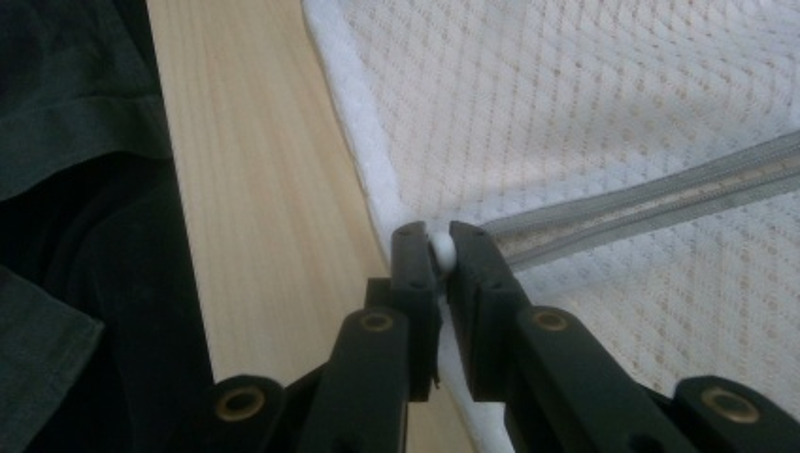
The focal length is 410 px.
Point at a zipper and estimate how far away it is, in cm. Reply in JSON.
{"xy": [548, 233], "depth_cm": 12.3}
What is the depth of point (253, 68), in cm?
14.7
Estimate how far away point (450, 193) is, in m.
0.130
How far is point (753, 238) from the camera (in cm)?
12.5
